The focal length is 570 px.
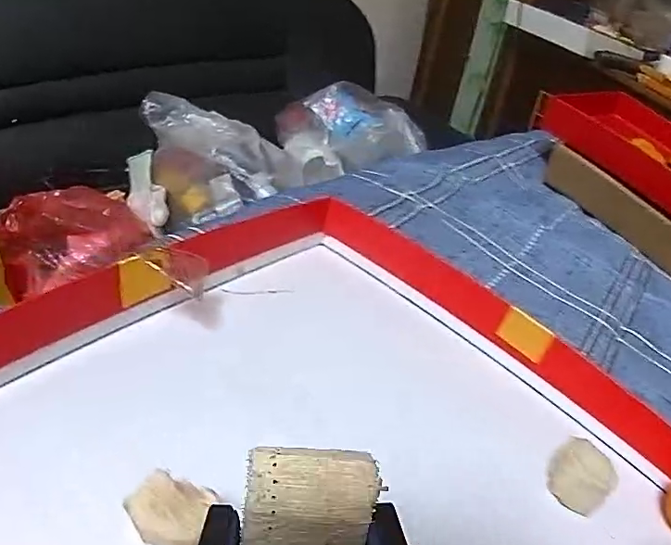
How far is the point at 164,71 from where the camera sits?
1.009 meters

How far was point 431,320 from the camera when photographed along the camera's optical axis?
0.913 ft

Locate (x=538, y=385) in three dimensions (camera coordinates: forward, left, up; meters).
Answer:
(0.257, -0.097, -0.051)

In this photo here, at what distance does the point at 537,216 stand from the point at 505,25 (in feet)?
2.940

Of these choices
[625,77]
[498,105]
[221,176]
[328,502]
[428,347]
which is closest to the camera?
[328,502]

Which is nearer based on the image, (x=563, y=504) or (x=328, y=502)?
(x=328, y=502)

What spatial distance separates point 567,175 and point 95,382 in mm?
441

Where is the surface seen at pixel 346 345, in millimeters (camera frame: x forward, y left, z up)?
(247, -5, -32)

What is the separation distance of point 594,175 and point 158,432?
0.430m

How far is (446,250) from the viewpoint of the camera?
35.3 centimetres

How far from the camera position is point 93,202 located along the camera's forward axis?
27.89 inches

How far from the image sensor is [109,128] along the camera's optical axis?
3.067 feet

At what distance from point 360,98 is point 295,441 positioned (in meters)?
0.881

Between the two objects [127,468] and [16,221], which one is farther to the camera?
[16,221]

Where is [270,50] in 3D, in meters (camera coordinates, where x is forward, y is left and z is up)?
(1.133, 0.127, 0.471)

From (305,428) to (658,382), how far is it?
22.6 cm

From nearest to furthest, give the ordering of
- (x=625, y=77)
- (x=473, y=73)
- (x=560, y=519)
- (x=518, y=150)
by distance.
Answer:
(x=560, y=519), (x=518, y=150), (x=625, y=77), (x=473, y=73)

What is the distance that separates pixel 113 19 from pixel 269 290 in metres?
0.900

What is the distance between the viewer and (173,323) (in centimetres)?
22.8

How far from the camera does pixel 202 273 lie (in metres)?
0.230

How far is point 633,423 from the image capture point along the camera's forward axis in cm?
23.4

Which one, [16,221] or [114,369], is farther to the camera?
[16,221]

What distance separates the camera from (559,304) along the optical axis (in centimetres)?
33.9
